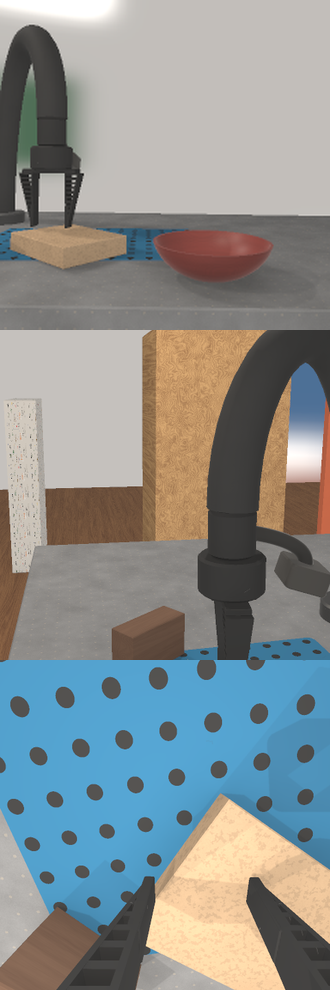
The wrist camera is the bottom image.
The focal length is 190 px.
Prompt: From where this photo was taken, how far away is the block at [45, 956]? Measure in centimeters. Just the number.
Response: 12.4

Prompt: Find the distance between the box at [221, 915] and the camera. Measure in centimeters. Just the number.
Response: 11.0

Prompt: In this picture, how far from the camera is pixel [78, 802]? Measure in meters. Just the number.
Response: 0.127

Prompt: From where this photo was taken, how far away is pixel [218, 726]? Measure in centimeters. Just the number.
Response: 10.5

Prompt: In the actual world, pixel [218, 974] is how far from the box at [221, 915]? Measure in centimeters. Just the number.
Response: 4.7

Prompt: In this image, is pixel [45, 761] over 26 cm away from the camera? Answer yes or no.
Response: no

